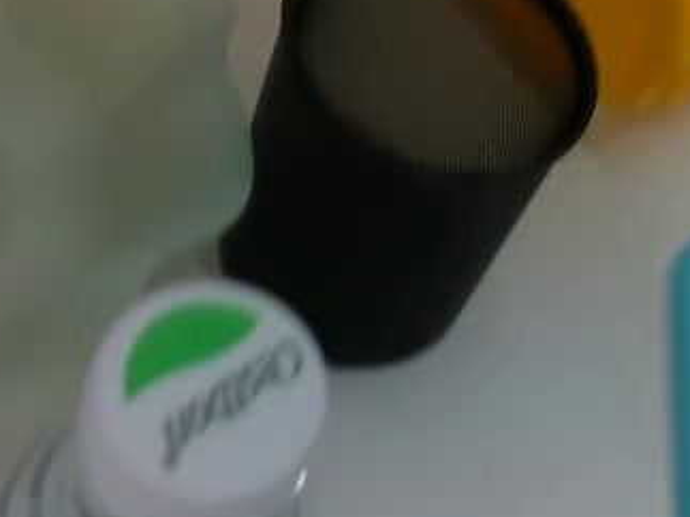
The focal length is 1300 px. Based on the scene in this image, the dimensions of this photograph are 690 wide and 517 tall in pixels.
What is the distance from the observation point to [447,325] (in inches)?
15.43

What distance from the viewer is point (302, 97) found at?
311 millimetres

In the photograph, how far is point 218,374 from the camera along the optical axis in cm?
17.7

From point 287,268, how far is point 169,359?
18.3 cm

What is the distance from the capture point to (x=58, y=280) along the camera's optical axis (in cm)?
37.6

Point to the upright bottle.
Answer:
(182, 505)

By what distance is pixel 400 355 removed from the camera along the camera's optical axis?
1.271ft

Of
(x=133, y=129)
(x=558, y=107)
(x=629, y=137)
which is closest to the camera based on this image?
(x=558, y=107)

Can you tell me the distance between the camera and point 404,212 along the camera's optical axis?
32.0 centimetres

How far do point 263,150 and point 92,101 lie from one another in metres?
0.08

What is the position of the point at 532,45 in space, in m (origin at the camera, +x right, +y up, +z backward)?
(0.051, 0.058, -0.349)

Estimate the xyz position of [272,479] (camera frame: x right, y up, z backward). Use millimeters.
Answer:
(-9, -29, -174)

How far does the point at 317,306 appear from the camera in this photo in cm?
36.5

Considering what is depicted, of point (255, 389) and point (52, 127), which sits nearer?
point (255, 389)

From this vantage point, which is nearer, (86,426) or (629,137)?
(86,426)

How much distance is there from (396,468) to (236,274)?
73 mm

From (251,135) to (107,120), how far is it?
0.199 ft

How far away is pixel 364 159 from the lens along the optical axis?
308 mm
